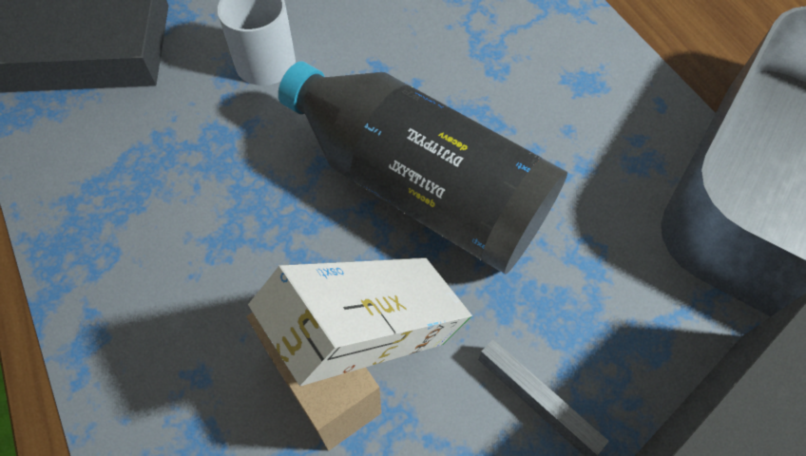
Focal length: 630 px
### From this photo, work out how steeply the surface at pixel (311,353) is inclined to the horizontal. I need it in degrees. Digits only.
42

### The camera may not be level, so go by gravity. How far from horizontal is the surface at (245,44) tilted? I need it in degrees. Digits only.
90

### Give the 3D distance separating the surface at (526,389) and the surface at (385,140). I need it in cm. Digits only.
15

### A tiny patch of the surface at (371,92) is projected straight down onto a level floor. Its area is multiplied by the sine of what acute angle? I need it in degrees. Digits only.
90

